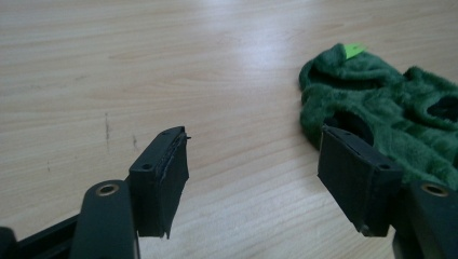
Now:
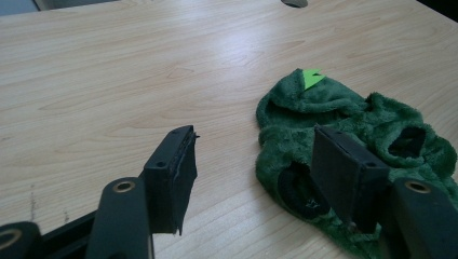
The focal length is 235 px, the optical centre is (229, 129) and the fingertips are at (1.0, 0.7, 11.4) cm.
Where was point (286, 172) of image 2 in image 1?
[330, 119]
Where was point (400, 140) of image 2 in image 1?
[437, 108]
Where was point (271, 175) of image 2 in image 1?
[315, 122]
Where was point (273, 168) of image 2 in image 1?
[317, 117]
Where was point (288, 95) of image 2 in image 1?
[330, 64]
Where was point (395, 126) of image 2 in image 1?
[434, 94]
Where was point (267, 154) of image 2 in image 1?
[311, 106]
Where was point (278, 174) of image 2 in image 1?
[322, 121]
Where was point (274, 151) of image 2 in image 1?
[318, 104]
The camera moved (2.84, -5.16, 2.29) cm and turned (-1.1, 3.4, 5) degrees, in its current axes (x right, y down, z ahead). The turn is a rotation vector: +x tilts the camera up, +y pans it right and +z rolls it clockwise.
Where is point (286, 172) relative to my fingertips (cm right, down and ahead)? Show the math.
Same point in image 1: (330, 119)
Lens distortion: small
Without the rotation = (330, 119) rotated by (1.1, -3.4, -5) degrees = (313, 107)
Shift in y = 107 − 172 = -65 px
Pixels from centre = 107 − 129 = -22 px
Depth = (focal length × move down − pixels from centre × move ahead) / shift = (235 × (-5.16) − (-22) × 2.29) / (-65) = (-1212.6 − (-50.38)) / (-65) = -1162.22 / (-65) = 17.9 cm
Right of the camera = (x − centre x) × depth / focal length = (286 − 229) × 17.9 / 235 = 4.3 cm
Down from the camera = (y − centre y) × depth / focal length = (172 − 129) × 17.9 / 235 = 3.3 cm
From the fingertips = (right, down, depth) − fingertips = (4.3, 3.3, 17.9) − (1.0, 0.7, 11.4) = (3.3, 2.6, 6.5) cm
Between the fingers? no
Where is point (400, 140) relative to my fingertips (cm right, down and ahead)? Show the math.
Same point in image 1: (437, 108)
Lens distortion: small
Without the rotation = (437, 108) rotated by (1.1, -3.4, -5) degrees = (411, 88)
Shift in y = 88 − 140 = -52 px
Pixels from centre = 88 − 129 = -41 px
Depth = (focal length × move down − pixels from centre × move ahead) / shift = (235 × (-5.16) − (-41) × 2.29) / (-52) = (-1212.6 − (-93.89)) / (-52) = -1118.71 / (-52) = 21.5 cm
Right of the camera ≈ 15.8 cm
Down from the camera ≈ 1.0 cm
From the fingertips = (right, down, depth) − fingertips = (15.8, 1.0, 21.5) − (1.0, 0.7, 11.4) = (14.8, 0.3, 10.1) cm
Between the fingers? no
